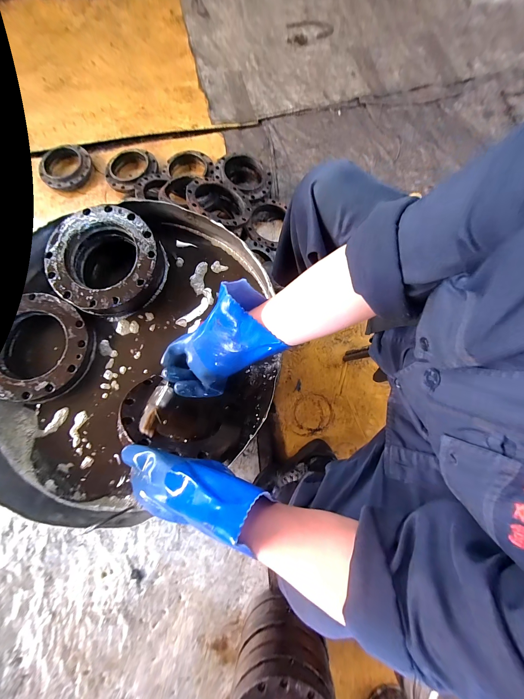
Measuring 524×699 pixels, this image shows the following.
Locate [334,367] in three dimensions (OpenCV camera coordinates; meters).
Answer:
(0.236, 0.058, 0.830)

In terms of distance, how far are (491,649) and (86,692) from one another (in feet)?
3.24

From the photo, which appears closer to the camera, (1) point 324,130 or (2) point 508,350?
(2) point 508,350

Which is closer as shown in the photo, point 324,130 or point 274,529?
point 274,529

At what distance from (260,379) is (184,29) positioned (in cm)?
179.5

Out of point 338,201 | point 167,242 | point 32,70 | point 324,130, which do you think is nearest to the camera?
point 338,201

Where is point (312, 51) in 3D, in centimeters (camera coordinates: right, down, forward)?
(22.0, -129.4, 110.7)

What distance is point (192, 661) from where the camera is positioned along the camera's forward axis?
646mm

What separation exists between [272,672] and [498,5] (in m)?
2.26

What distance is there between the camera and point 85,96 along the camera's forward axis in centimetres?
113.2

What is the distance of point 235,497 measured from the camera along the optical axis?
10.44 inches

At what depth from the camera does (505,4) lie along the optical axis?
3.372 feet

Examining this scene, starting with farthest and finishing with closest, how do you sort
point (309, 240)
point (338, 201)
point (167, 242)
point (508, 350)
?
point (167, 242) → point (309, 240) → point (338, 201) → point (508, 350)

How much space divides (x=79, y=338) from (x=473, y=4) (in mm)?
1943

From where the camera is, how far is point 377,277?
24.7 centimetres

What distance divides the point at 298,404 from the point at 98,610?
75.8 cm

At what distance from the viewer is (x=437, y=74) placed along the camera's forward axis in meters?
1.00

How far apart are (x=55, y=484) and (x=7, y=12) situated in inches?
93.79

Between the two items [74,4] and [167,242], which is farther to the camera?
[74,4]

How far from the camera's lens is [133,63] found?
1.19 meters

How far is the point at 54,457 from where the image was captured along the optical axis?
461mm

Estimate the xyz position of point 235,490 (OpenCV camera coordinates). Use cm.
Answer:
(-2.9, 15.1, 27.3)

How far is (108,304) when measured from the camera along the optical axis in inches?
17.83
